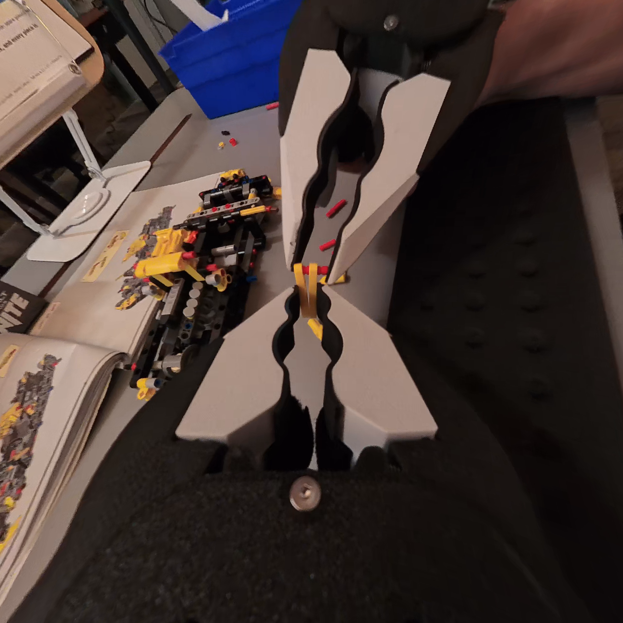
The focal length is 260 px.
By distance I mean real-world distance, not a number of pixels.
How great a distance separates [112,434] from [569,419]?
29.0cm

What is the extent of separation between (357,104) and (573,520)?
19.9cm

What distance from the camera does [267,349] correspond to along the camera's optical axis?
8.9 cm

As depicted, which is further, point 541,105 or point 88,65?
point 88,65

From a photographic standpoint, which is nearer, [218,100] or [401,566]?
[401,566]

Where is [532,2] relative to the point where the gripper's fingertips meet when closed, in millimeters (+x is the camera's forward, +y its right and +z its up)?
(9, 137, 177)

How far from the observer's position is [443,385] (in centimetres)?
7.7

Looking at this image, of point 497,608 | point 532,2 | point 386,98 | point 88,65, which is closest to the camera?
point 497,608

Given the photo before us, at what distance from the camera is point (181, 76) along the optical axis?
1.363ft

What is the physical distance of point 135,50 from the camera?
3.300m

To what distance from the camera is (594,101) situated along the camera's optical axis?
0.700ft

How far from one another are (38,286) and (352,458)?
1.622 ft

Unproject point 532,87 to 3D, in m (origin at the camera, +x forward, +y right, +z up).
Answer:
(0.199, 0.169, 0.171)

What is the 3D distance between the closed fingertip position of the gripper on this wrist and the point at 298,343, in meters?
0.058

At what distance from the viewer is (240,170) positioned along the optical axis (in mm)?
289

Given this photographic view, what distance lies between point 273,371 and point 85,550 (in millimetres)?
50

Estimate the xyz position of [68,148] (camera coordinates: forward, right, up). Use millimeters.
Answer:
(1911, -1776, 1192)

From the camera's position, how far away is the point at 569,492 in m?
0.097

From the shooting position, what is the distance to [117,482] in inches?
2.15

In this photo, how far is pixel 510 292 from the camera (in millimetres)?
139

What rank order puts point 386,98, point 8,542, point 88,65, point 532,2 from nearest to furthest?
1. point 386,98
2. point 532,2
3. point 8,542
4. point 88,65

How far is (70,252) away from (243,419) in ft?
1.604

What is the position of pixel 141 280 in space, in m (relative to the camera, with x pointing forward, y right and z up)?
(0.293, -0.191, 0.034)

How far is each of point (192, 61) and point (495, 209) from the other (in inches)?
18.96

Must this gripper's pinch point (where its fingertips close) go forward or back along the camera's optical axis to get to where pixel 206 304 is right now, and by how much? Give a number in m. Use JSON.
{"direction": "forward", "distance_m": 0.071}

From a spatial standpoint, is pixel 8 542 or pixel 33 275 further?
pixel 33 275

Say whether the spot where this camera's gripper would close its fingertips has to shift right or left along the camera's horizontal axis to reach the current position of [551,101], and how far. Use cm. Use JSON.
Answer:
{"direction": "right", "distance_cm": 18.2}
